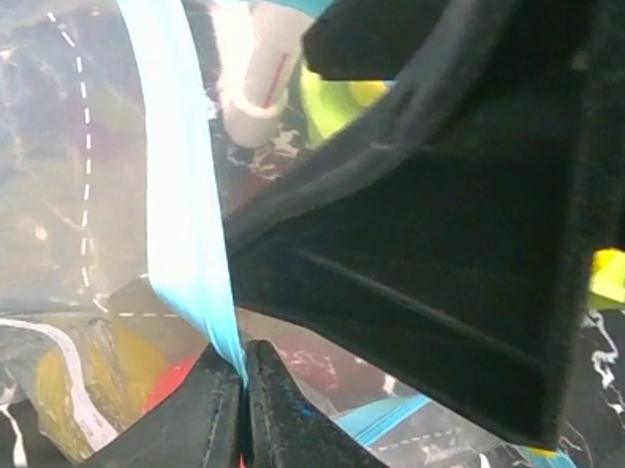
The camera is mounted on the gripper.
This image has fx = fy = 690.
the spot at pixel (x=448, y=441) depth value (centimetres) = 40.7
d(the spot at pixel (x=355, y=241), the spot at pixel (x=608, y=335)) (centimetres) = 38.7
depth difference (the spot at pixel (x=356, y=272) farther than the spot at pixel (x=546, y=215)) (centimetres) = 2.1
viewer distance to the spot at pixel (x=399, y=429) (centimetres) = 40.3
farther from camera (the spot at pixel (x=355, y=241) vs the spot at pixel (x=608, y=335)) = spot at pixel (x=608, y=335)
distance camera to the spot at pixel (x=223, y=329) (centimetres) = 11.3
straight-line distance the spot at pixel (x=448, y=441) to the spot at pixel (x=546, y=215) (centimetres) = 32.5
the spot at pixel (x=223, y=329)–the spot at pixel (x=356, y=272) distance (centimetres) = 3.1
